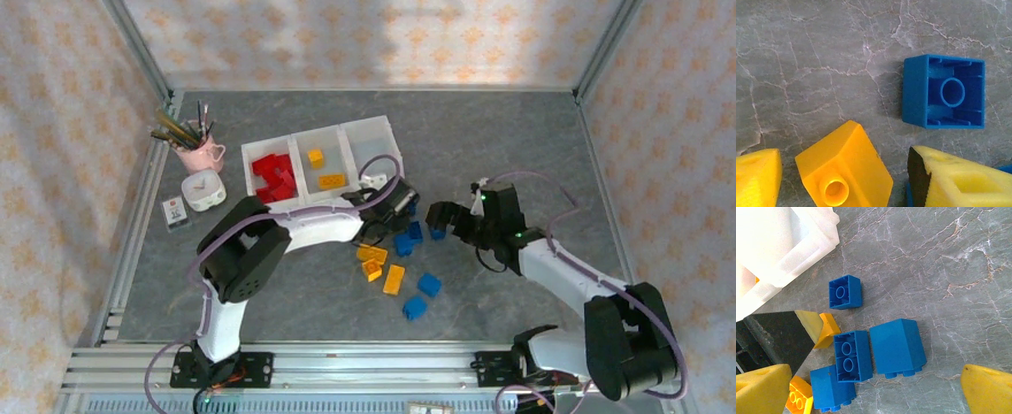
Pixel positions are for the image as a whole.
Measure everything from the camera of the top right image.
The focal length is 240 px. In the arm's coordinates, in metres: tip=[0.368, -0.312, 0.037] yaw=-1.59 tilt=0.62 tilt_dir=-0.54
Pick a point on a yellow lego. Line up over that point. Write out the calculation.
Yellow lego: at (844, 174)
Where the gripper would land: (843, 160)
Offset right in the image ≈ -0.002 m
Offset up in the image ≈ -0.003 m
Image right, in the arm's axes = (cos(yaw), sin(yaw)) = (cos(-1.59), sin(-1.59)) = (-0.019, -1.000)
Image up, in the arm's axes = (-sin(yaw), cos(yaw)) = (1.000, -0.019)
Move = offset right · image right + offset up · image up = -0.002 · (-0.019, -1.000) + (-0.003) · (1.000, -0.019) = (-0.003, 0.002) m
Target = tip + move = (0.368, -0.312) + (-0.003, 0.002) = (0.365, -0.310) m
Distance to move = √((-0.003)² + 0.002²) = 0.004 m
Lined up already (within 0.02 m)? 0.004 < 0.02, so yes
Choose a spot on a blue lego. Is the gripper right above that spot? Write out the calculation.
Blue lego: at (945, 92)
Where the gripper would land: (843, 160)
Offset right in the image ≈ 0.053 m
Offset up in the image ≈ 0.025 m
Image right, in the arm's axes = (cos(yaw), sin(yaw)) = (cos(-1.59), sin(-1.59)) = (-0.019, -1.000)
Image up, in the arm's axes = (-sin(yaw), cos(yaw)) = (1.000, -0.019)
Move = offset right · image right + offset up · image up = 0.053 · (-0.019, -1.000) + 0.025 · (1.000, -0.019) = (0.024, -0.053) m
Target = tip + move = (0.368, -0.312) + (0.024, -0.053) = (0.392, -0.365) m
Distance to move = √(0.024² + (-0.053)²) = 0.058 m
Lined up (within 0.02 m)? 0.058 ≥ 0.02, so no
